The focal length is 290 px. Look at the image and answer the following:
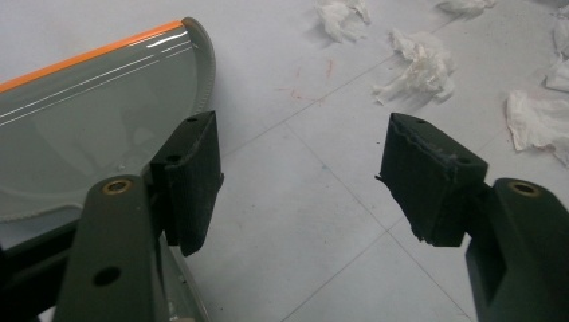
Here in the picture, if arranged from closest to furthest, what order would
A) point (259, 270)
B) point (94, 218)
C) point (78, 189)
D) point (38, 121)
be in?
point (94, 218) < point (259, 270) < point (78, 189) < point (38, 121)

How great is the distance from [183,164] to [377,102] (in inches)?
6.31

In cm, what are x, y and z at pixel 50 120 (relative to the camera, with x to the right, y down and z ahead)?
(-15.8, -2.8, 19.5)

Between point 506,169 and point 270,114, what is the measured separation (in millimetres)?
150

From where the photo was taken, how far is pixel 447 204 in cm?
7.9

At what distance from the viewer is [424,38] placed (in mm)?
235

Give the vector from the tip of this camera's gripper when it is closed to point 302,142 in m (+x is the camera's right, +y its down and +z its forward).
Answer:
(0.007, -0.007, 0.078)

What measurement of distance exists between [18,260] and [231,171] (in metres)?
0.115

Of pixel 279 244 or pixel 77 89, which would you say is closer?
pixel 279 244

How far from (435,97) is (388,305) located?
143 millimetres

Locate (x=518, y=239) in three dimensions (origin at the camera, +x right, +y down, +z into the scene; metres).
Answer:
(0.047, 0.016, 0.058)

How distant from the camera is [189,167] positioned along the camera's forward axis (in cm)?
8.1

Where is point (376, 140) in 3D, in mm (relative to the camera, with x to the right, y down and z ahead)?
(59, -14, 187)

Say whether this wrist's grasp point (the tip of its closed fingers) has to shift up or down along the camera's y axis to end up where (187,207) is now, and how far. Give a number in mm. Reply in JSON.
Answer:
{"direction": "down", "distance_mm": 18}

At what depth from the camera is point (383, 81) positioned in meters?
0.213

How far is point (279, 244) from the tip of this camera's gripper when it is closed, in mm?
67

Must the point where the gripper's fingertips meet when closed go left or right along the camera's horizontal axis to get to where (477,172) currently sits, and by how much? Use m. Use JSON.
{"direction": "right", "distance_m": 0.045}

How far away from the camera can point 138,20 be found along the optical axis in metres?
0.250

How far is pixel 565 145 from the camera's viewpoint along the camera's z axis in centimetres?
18.1

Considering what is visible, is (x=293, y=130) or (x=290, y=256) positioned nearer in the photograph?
(x=290, y=256)

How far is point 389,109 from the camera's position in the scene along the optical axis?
0.653ft

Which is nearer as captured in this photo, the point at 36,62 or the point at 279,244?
the point at 279,244

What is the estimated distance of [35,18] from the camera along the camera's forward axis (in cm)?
25.1

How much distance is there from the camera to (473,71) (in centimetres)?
21.6

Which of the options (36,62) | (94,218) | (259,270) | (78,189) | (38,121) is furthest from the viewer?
(36,62)

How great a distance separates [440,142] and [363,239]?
0.083 m

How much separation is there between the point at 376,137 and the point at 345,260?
0.082m
